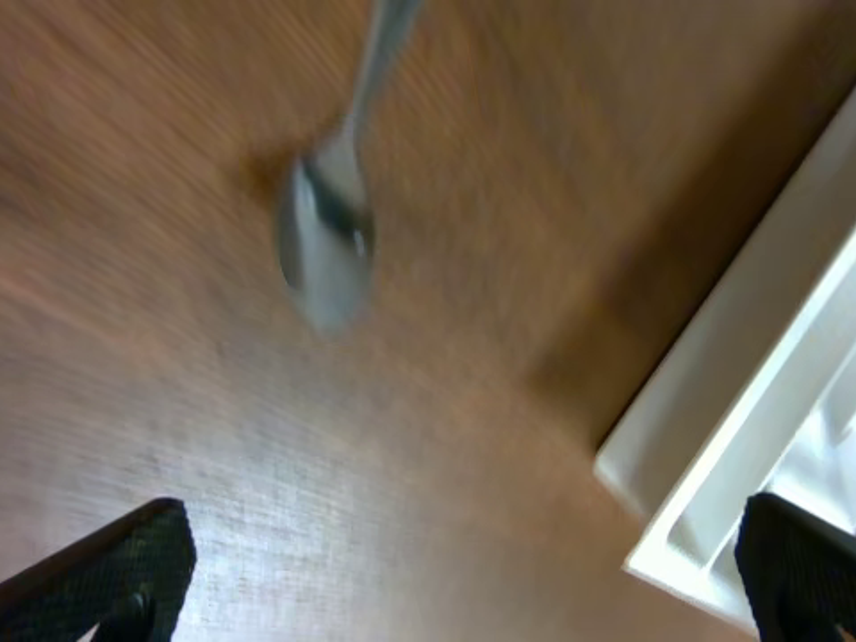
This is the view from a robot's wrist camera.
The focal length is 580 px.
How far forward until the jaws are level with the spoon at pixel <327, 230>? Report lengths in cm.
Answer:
5.0 cm
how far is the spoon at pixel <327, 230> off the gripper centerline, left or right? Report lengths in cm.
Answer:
left 3.0 cm
